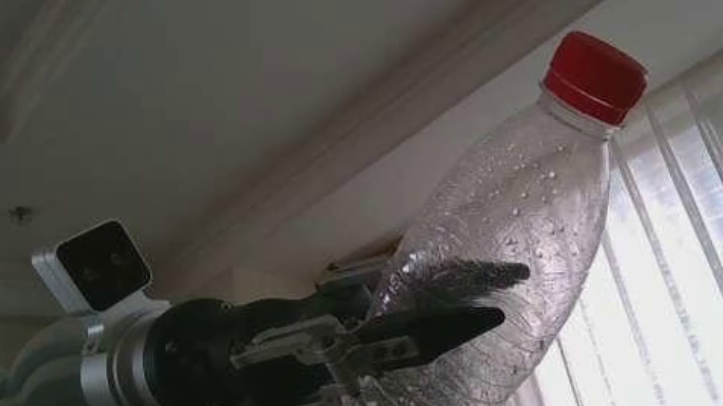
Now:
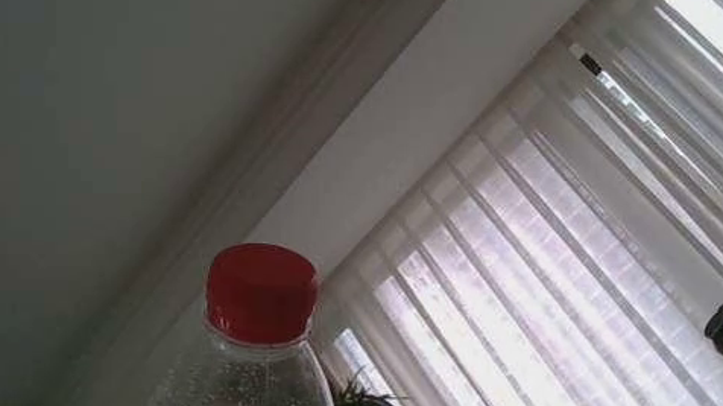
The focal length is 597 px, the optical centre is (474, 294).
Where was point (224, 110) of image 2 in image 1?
[411, 19]
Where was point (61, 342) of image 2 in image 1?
[213, 194]
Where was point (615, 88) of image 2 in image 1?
out of view
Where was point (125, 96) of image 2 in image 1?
out of view
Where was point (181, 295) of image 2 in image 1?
[323, 183]
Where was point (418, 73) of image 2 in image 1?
[607, 29]
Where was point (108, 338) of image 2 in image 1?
[251, 202]
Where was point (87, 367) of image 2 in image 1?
[227, 222]
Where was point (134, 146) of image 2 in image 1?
[322, 33]
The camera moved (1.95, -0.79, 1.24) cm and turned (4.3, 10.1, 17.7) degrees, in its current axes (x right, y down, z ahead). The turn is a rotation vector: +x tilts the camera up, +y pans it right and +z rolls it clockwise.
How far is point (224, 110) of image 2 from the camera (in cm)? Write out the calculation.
In image 1: (411, 19)
Lens distortion: small
Without the rotation = (411, 19) rotated by (-4.3, -10.1, -17.7) degrees = (230, 108)
Parallax in x = 230 − 224 = 6 px, too small to triangulate
Depth ≈ 201.7 cm
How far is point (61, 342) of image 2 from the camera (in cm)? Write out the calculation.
In image 1: (213, 194)
Lens distortion: small
Without the rotation = (213, 194) rotated by (-4.3, -10.1, -17.7) degrees = (65, 340)
Parallax in x = 65 − 61 = 4 px, too small to triangulate
Depth ≈ 245.8 cm
